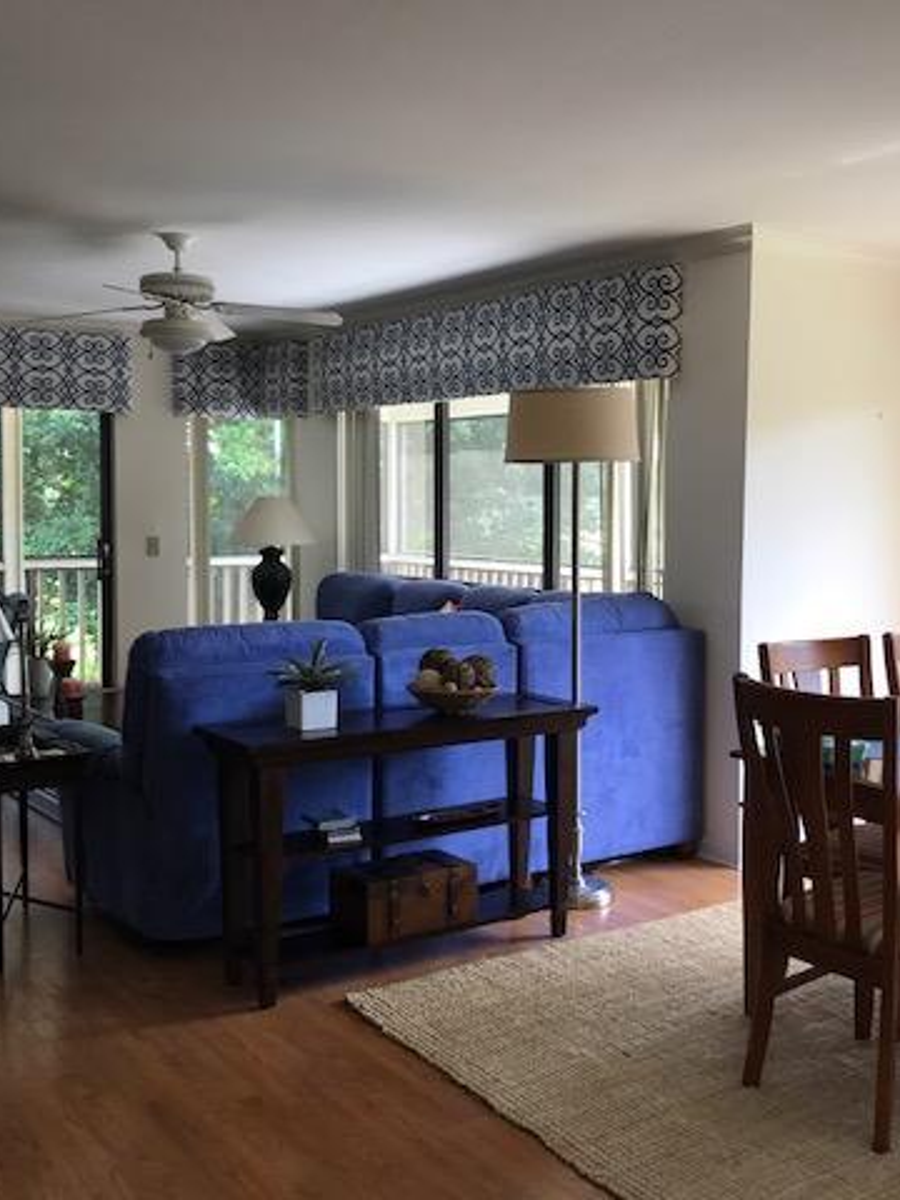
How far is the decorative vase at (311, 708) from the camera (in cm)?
379.3
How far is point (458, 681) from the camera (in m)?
4.031
